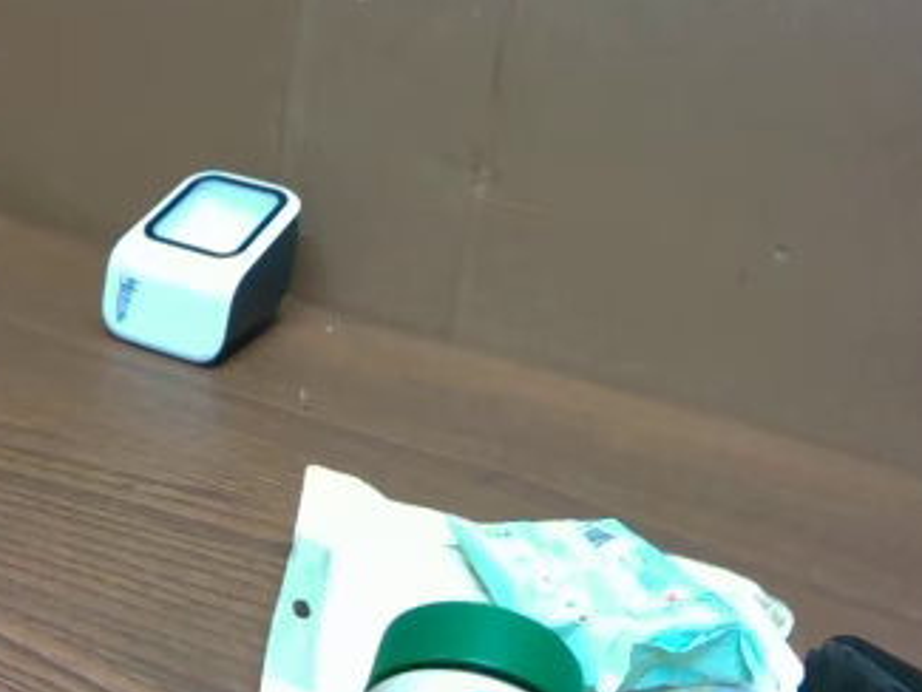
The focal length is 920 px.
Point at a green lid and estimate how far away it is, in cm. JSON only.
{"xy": [449, 633], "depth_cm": 26.7}
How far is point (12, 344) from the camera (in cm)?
56.6
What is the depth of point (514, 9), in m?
0.566
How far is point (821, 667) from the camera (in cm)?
9.4
